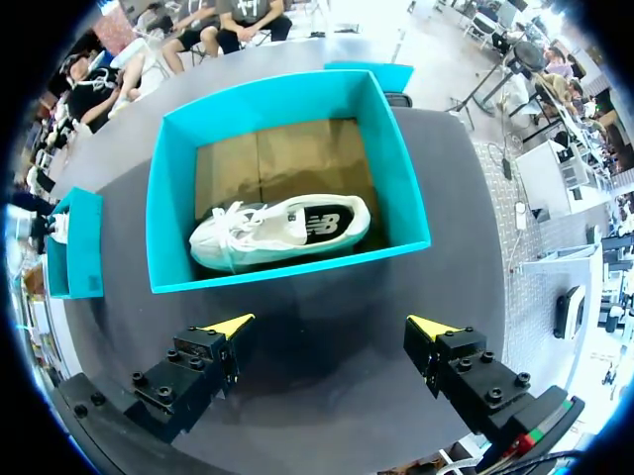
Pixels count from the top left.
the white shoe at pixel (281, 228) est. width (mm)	76
